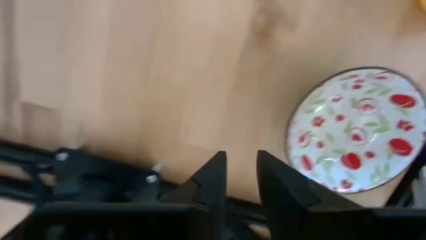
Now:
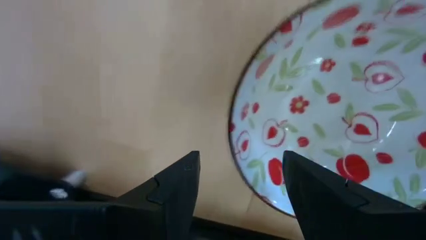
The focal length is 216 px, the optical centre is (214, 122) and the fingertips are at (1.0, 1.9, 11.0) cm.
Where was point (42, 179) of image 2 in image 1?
[137, 169]
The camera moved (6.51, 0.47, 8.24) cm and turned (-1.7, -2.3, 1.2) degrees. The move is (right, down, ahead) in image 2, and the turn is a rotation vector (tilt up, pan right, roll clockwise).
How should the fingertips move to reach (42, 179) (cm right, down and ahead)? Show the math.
In image 1: (137, 169)
Lens distortion: small
Without the rotation = (137, 169) rotated by (1.7, 2.3, -1.2) degrees = (148, 163)
Parallax in x = 148 − 42 = 106 px
Pixels from centre = 148 − 214 = -66 px
Depth = (focal length × move right − pixels from centre × move ahead) / parallax = (216 × 6.51 − (-66) × 8.24) / 106 = (1406.16 − (-543.84)) / 106 = 1950 / 106 = 18.4 cm
Right of the camera ≈ -14.9 cm
Down from the camera ≈ 4.9 cm
Offset = (right, down, depth) − fingertips = (-14.9, 4.9, 18.4) − (1.0, 1.9, 11.0) = (-15.9, 3.0, 7.4) cm
Between the fingers? no
